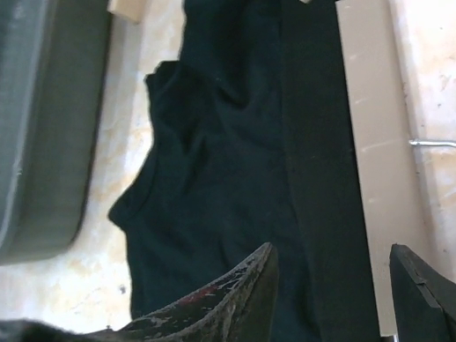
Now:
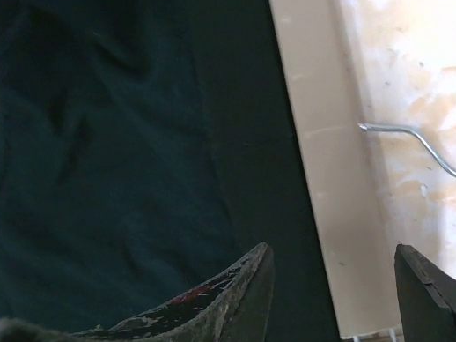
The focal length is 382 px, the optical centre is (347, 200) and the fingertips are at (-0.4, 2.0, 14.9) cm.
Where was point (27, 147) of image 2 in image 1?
[168, 165]
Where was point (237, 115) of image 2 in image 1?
[307, 134]
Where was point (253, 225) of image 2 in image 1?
[314, 228]
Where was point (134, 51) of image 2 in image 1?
[240, 89]
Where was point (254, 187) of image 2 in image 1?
[316, 193]
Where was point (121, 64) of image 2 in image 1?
[231, 100]
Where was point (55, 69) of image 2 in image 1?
[191, 107]
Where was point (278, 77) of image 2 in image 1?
[344, 102]
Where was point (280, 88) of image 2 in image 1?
[344, 112]
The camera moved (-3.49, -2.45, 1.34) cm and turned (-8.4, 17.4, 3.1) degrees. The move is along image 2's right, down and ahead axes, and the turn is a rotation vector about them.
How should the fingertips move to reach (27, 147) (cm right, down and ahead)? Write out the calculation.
Same point in image 1: (168, 165)
Lens distortion: too large to triangulate
Depth ≈ 21.1 cm
Right of the camera ≈ -17.9 cm
Down from the camera ≈ -2.9 cm
Offset = (right, down, depth) − fingertips = (-17.9, -2.9, 21.1) − (-0.4, 2.0, 14.9) = (-17.5, -4.9, 6.2) cm
Would the fingertips close on that exact spot? no
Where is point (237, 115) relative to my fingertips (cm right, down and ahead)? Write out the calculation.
Same point in image 1: (307, 134)
Lens distortion: small
Without the rotation = (307, 134) rotated by (8.4, -17.4, -3.1) degrees = (172, 71)
Parallax in x = 172 − 237 = -65 px
Pixels from centre = 172 − 347 = -175 px
Depth = (focal length × move right − pixels from centre × move ahead) / parallax = (382 × (-3.49) − (-175) × 1.34) / (-65) = (-1333.18 − (-234.5)) / (-65) = -1098.68 / (-65) = 16.9 cm
Right of the camera = (x − centre x) × depth / focal length = (237 − 347) × 16.9 / 382 = -4.9 cm
Down from the camera = (y − centre y) × depth / focal length = (115 − 200) × 16.9 / 382 = -3.8 cm
Offset = (right, down, depth) − fingertips = (-4.9, -3.8, 16.9) − (-0.4, 2.0, 14.9) = (-4.5, -5.8, 2.0) cm
Would the fingertips close on that exact spot? no
